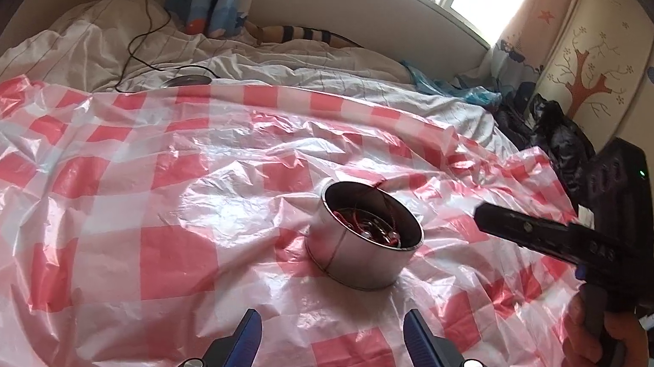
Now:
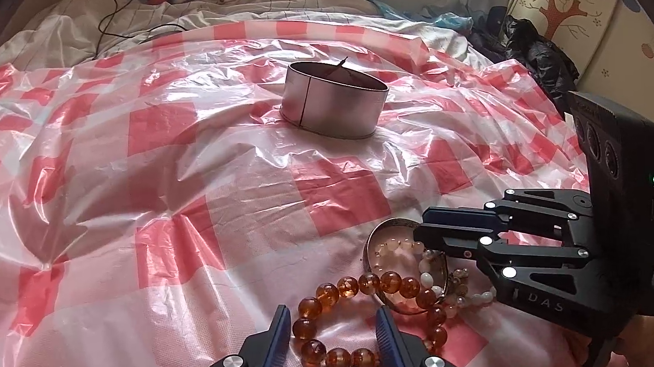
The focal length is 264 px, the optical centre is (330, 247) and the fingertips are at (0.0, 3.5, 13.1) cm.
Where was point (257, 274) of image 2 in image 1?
out of view
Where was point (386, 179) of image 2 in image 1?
[402, 354]
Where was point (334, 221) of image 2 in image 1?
out of view
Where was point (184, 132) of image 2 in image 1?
[202, 280]
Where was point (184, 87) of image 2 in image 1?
[203, 196]
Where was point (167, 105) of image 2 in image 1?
[183, 229]
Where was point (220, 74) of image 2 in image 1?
[244, 175]
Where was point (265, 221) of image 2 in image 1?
out of view
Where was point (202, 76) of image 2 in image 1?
[224, 176]
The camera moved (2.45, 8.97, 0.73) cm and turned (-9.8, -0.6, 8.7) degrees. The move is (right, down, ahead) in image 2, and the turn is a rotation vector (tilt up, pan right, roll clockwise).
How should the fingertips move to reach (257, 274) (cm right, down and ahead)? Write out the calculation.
Same point in image 1: out of view, so can't triangulate
Depth by eye ≈ 12.9 cm
Right of the camera ≈ -3.7 cm
Down from the camera ≈ 1.4 cm
Offset = (right, down, depth) - fingertips = (-3.7, 1.4, 12.9) - (0.0, 3.5, 13.1) = (-3.7, -2.1, -0.2) cm
Would closing now pinch that exact spot? no
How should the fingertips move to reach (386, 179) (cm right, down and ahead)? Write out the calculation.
Same point in image 1: (402, 354)
Lens distortion: too large to triangulate
Depth by eye ≈ 18.4 cm
Right of the camera ≈ 4.0 cm
Down from the camera ≈ -5.0 cm
Offset = (right, down, depth) - fingertips = (4.0, -5.0, 18.4) - (0.0, 3.5, 13.1) = (4.0, -8.5, 5.3) cm
Would closing now pinch that exact spot? no
